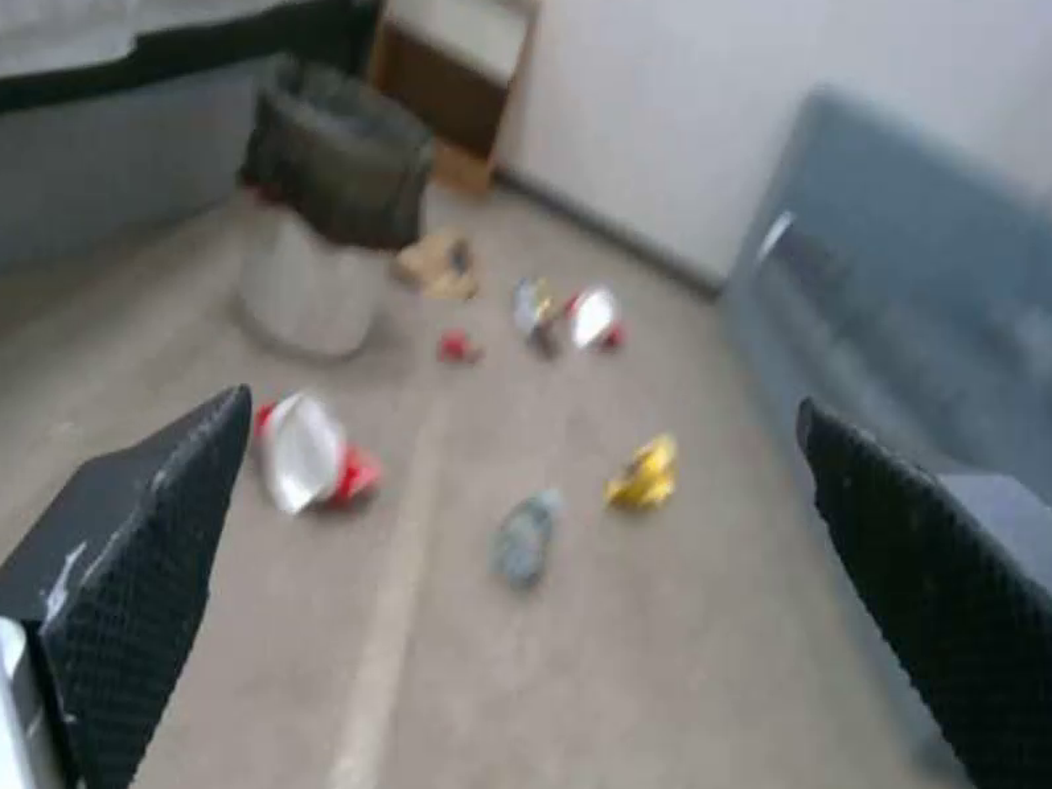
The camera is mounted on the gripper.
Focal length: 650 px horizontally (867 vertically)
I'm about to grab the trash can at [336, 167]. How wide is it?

approx. 0.223 meters

